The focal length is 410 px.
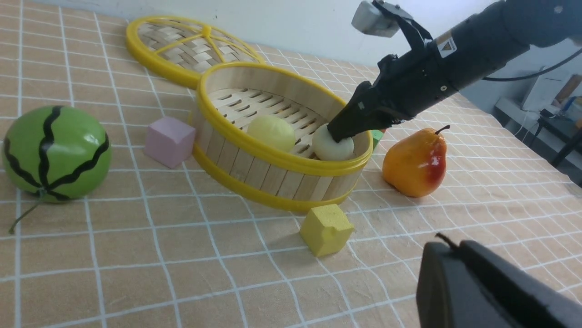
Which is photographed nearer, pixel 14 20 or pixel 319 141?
pixel 319 141

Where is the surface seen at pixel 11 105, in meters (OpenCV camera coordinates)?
(-0.276, -0.062, 0.404)

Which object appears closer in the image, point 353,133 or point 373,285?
point 373,285

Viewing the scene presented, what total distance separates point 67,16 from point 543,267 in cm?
74.2

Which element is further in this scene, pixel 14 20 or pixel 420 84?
pixel 14 20

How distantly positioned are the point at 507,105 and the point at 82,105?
1.272m

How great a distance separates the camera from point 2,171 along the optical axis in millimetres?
338

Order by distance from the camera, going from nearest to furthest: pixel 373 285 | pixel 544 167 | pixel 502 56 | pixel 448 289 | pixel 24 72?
pixel 448 289, pixel 502 56, pixel 373 285, pixel 24 72, pixel 544 167

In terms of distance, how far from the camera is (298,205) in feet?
1.439

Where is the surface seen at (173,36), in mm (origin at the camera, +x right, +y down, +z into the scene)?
(-177, -198, 614)

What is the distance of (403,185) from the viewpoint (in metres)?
0.534

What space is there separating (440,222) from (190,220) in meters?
0.324

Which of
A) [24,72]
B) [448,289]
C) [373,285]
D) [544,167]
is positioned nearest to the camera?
[448,289]

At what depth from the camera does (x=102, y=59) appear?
542 mm

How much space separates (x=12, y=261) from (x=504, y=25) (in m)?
0.419

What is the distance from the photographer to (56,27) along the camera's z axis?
1.847 feet

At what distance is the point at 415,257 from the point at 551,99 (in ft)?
3.646

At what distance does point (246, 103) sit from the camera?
534mm

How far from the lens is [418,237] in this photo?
1.603ft

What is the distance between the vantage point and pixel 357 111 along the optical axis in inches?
17.09

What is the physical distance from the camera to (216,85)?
0.509 meters

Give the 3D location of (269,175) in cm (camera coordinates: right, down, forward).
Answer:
(-2.3, 0.7, 41.5)

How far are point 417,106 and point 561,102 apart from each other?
1.133 m
